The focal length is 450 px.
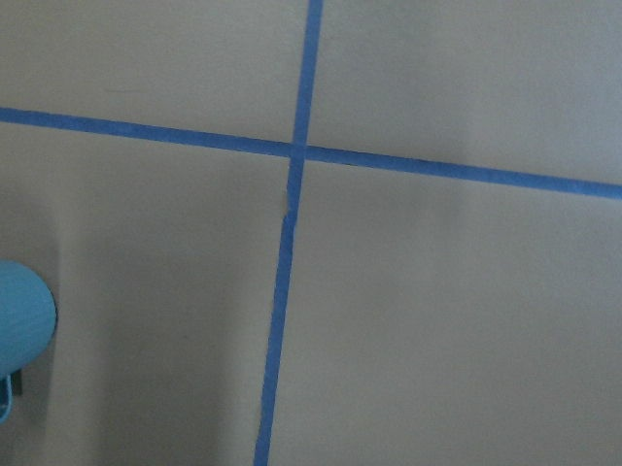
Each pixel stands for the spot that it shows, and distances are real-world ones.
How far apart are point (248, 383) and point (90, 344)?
0.11 meters

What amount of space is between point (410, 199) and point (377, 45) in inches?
4.34

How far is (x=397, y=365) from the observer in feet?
1.05

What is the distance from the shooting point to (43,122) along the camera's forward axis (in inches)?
12.11

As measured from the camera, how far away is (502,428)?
324 mm

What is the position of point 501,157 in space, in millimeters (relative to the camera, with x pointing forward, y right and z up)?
(318, 134, 52)

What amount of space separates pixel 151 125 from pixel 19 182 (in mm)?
98

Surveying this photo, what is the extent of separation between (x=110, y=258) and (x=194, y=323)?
0.242 ft

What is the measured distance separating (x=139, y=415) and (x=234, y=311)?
99 millimetres

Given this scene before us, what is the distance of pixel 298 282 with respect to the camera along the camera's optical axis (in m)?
0.32

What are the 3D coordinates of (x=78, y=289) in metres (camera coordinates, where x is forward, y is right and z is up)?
(0.312, -0.163, -0.041)

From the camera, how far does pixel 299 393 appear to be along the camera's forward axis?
31.8 cm

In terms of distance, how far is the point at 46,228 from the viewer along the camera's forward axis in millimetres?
310

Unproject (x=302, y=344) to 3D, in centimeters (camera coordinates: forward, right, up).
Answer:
(31.8, -0.7, -8.0)

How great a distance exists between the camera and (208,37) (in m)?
0.31

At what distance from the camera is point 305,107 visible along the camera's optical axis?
31.3 cm

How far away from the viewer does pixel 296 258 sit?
316 mm

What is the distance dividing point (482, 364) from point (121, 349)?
25.5 cm
